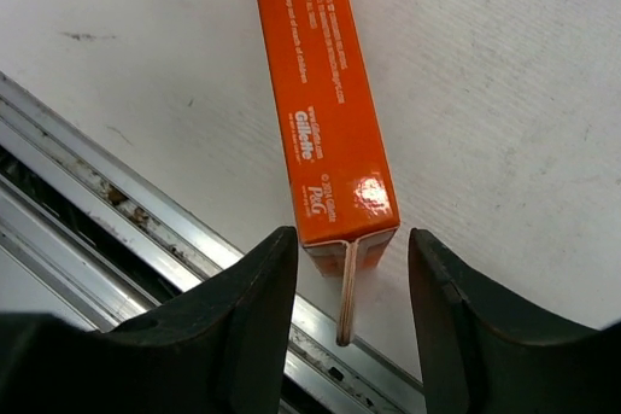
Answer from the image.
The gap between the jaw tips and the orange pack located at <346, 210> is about 0.024m.
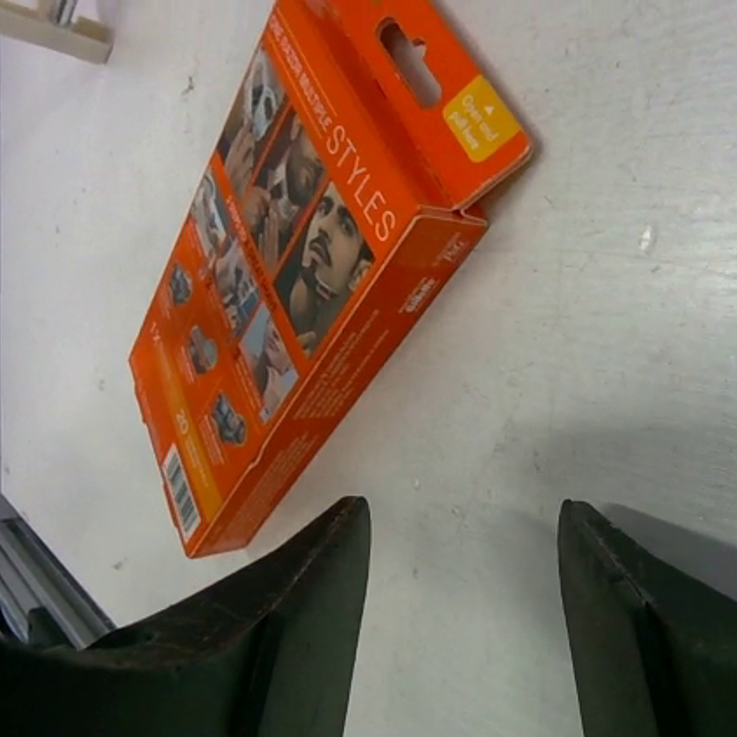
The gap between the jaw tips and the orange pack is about 0.084m.
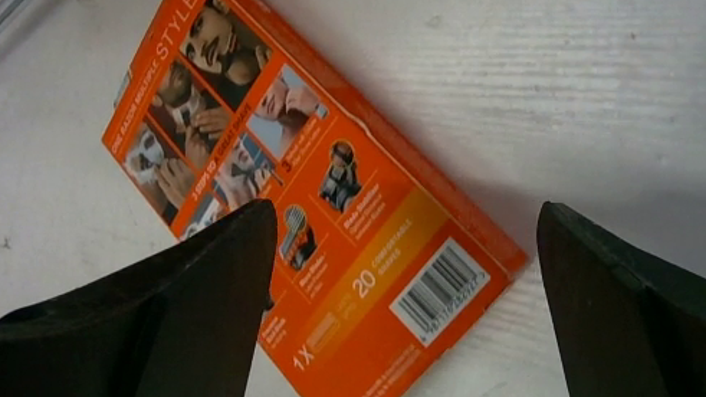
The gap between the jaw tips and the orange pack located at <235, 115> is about 0.096m.
